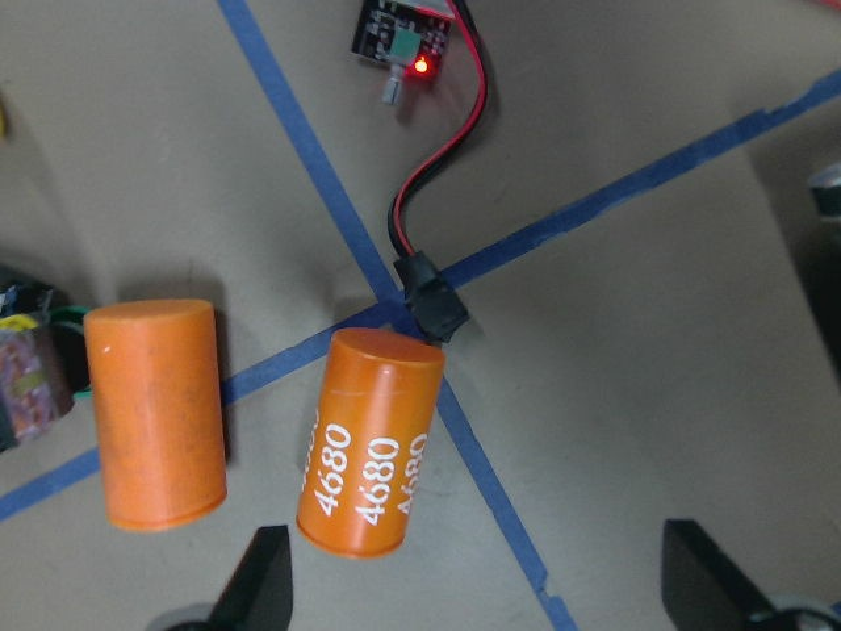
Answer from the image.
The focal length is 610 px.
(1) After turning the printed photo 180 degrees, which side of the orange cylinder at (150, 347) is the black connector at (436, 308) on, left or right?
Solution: left
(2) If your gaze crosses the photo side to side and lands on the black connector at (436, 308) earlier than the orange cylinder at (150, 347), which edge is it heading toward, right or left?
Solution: left
